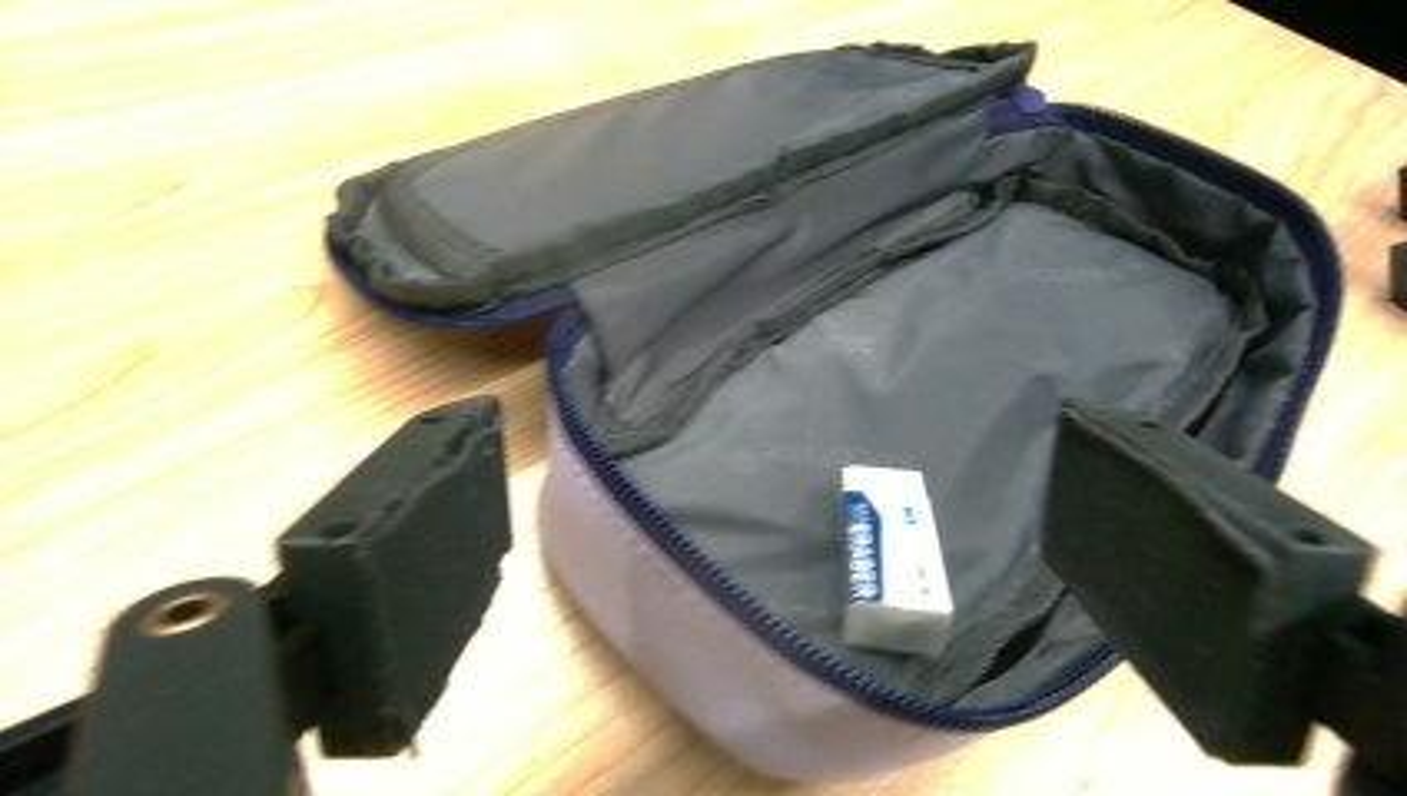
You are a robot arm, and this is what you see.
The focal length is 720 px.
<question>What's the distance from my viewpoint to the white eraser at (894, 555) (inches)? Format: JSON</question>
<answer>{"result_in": 5.4}</answer>
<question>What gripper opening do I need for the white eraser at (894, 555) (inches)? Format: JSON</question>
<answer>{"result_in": 0.7}</answer>
